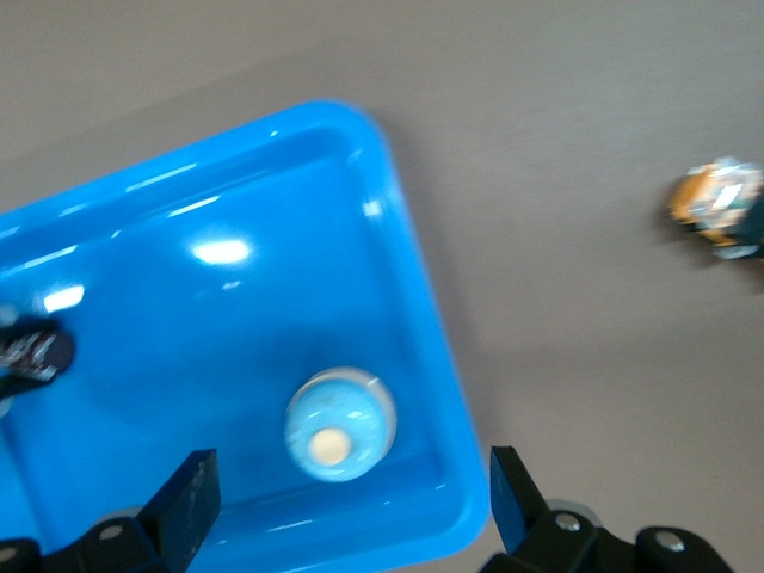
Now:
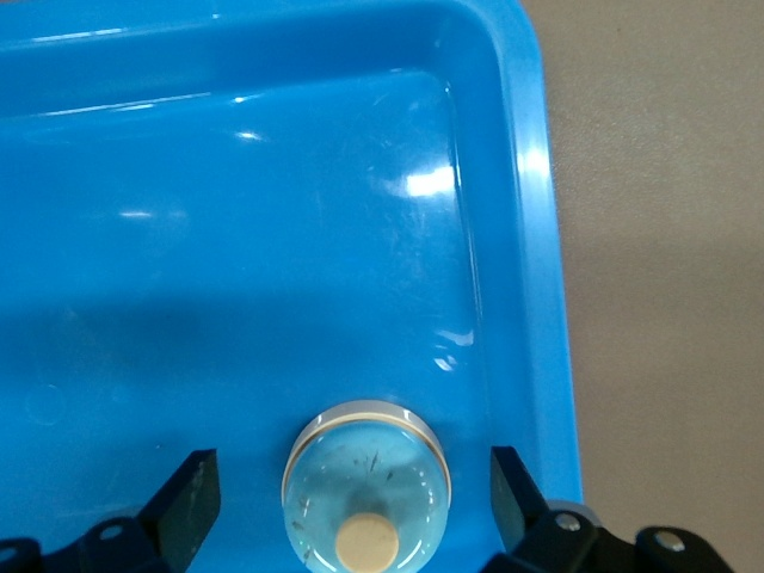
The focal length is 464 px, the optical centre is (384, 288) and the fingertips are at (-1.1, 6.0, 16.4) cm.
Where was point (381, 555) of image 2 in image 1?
[338, 452]
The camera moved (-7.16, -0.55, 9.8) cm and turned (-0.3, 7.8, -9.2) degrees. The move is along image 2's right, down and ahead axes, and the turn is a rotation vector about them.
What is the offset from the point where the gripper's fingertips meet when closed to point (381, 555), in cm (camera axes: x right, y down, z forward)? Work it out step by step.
Same point in image 1: (338, 452)
Lens distortion: small
Without the rotation = (338, 452) rotated by (0.3, -7.8, 9.2) degrees = (247, 439)
Shift in x = 247 − 381 = -134 px
Pixels from centre = 247 − 384 = -137 px
Depth = (focal length × move right − pixels from centre × move ahead) / shift = (464 × (-7.16) − (-137) × 9.8) / (-134) = (-3322.24 − (-1342.6)) / (-134) = -1979.64 / (-134) = 14.8 cm
Right of the camera = (x − centre x) × depth / focal length = (381 − 384) × 14.8 / 464 = -0.1 cm
Down from the camera = (y − centre y) × depth / focal length = (555 − 288) × 14.8 / 464 = 8.5 cm
Offset = (right, down, depth) − fingertips = (-0.1, 8.5, 14.8) − (-1.1, 6.0, 16.4) = (1.0, 2.5, -1.6) cm
Would closing now pinch that exact spot? no
